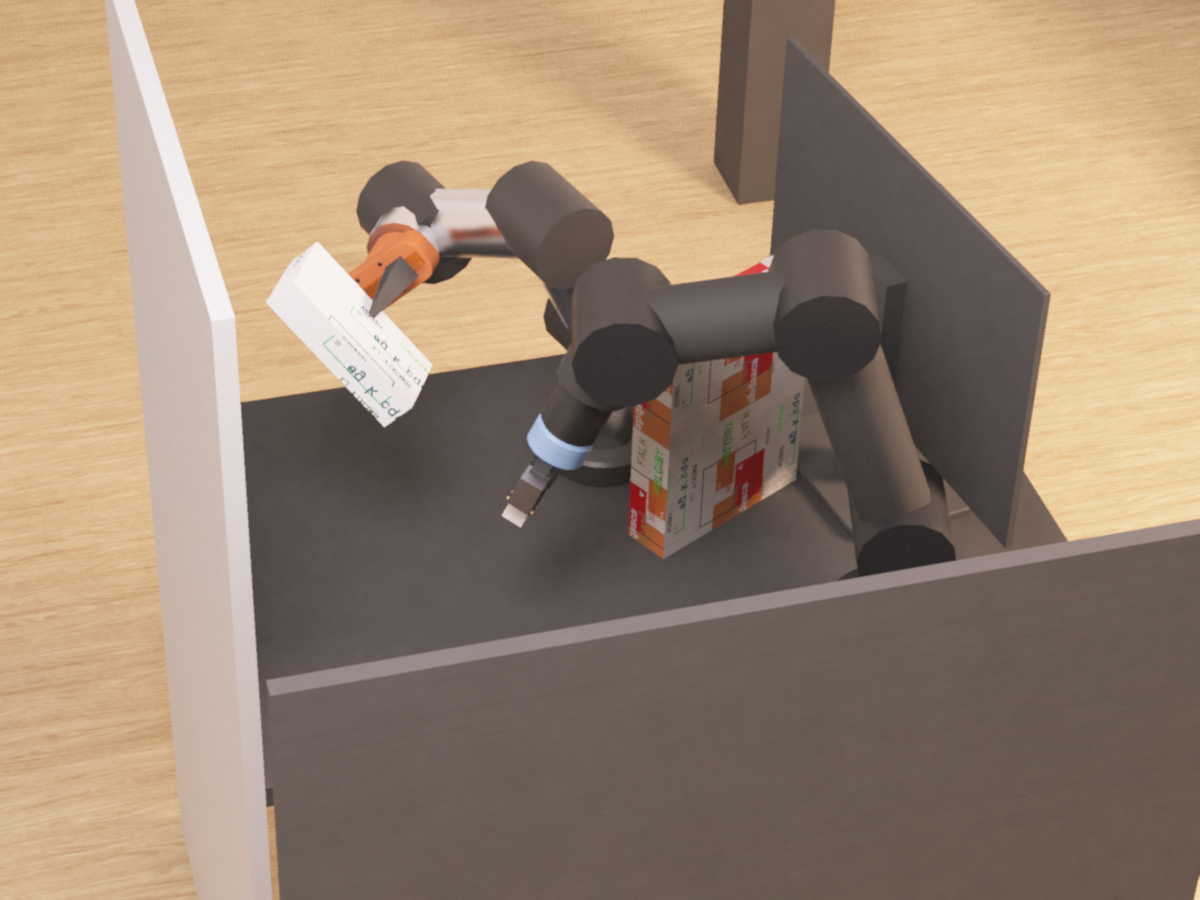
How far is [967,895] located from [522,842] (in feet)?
1.662

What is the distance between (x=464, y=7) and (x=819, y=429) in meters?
2.283

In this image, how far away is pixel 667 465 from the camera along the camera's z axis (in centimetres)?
300.4

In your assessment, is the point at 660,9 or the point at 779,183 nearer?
the point at 779,183

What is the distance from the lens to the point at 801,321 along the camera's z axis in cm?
268.9

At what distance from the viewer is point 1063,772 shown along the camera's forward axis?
109.84 inches

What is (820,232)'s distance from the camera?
2754 mm

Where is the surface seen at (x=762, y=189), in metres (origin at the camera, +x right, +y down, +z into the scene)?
(0.275, -0.441, 4.827)

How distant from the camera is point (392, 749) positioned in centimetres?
251.1

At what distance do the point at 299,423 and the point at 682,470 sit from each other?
48.9 centimetres

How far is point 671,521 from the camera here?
305.9cm

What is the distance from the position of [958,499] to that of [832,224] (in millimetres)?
335

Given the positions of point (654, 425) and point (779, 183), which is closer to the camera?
point (654, 425)

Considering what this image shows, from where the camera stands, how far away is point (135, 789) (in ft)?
12.233

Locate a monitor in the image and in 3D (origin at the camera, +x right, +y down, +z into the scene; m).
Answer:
(926,299), at (0.343, -0.158, 2.992)

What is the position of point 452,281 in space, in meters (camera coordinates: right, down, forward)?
(-0.240, -0.274, 4.641)

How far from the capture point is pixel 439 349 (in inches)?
177.01

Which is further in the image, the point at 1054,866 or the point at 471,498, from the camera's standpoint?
the point at 471,498
